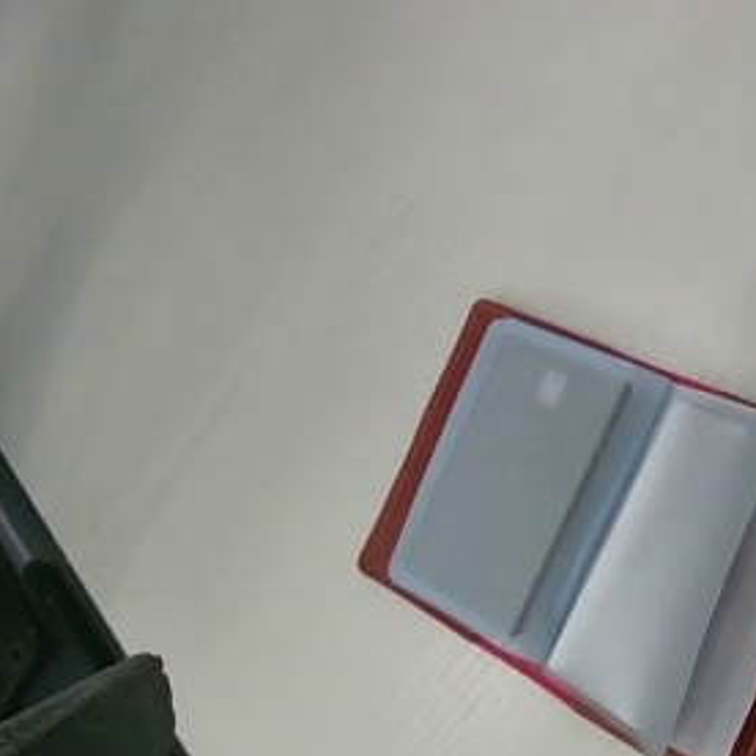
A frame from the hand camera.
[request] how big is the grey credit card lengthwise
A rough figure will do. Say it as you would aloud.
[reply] nine centimetres
